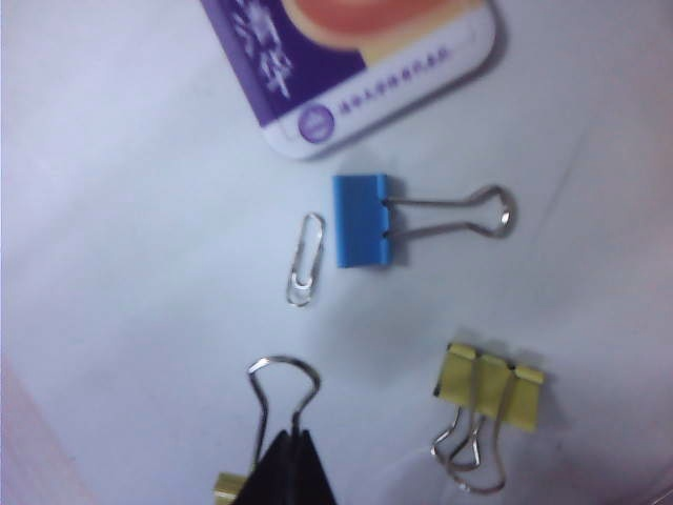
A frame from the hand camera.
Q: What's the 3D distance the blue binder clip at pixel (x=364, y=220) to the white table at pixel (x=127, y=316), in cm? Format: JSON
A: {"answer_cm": 8.6}
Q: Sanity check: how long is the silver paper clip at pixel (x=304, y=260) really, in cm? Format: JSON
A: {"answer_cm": 2.9}
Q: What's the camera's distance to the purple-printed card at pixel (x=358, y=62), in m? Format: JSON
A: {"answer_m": 0.132}
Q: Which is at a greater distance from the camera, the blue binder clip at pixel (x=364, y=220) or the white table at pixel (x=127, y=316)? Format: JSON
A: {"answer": "white table"}
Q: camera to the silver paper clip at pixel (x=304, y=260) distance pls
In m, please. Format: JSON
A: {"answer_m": 0.144}
